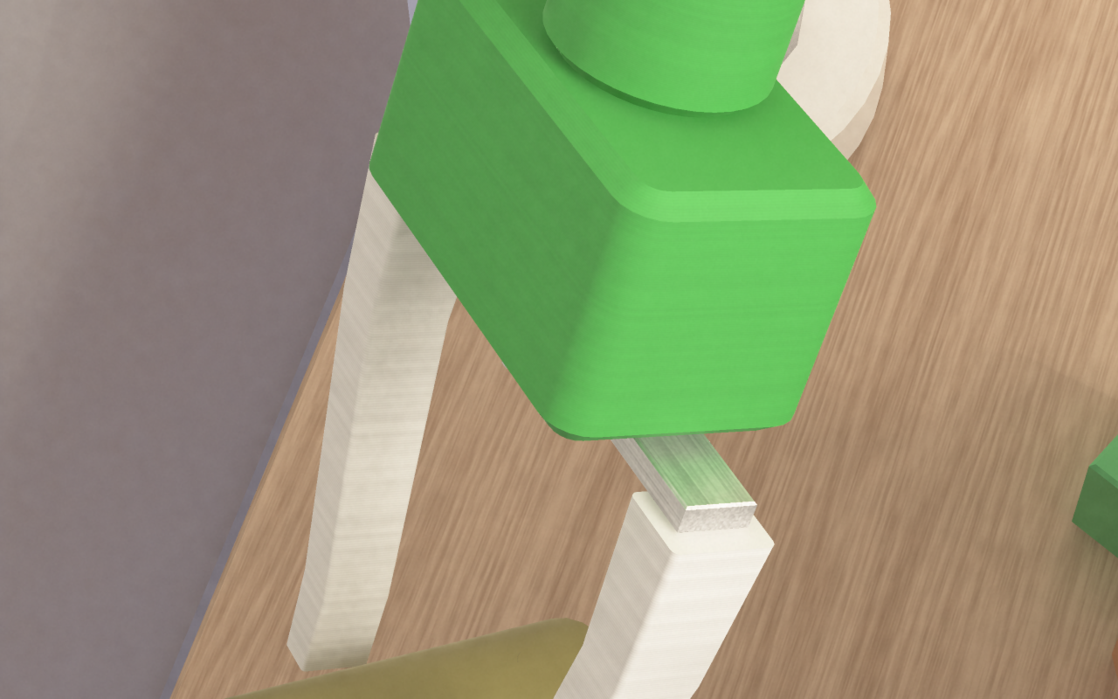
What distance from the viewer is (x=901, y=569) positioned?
1.005 metres

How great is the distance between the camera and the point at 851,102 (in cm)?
103.5

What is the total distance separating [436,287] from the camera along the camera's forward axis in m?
0.682

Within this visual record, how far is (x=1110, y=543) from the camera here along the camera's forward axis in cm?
100.0

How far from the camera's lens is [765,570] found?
3.299 ft

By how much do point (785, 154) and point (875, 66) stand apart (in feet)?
1.519

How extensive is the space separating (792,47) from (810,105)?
2.0cm

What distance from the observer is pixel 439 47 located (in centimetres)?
61.4

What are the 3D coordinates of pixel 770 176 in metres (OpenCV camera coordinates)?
(0.037, -0.030, 0.577)

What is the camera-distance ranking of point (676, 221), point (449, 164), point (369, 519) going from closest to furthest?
point (676, 221) < point (449, 164) < point (369, 519)

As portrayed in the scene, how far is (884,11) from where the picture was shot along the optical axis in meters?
1.050

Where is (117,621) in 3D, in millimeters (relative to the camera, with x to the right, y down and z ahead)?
(-201, 124, 1513)

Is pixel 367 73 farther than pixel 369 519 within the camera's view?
Yes

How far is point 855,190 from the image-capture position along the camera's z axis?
583 mm

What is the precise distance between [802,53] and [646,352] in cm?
47.6

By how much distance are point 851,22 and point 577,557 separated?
19.0cm

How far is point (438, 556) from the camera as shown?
1010 mm

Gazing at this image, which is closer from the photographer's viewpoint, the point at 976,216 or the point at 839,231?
the point at 839,231

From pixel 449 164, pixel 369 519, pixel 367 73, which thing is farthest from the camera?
pixel 367 73

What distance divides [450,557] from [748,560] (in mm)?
424

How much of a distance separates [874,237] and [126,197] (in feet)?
1.295

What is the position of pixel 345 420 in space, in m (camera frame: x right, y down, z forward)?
(-0.044, 0.015, 0.692)
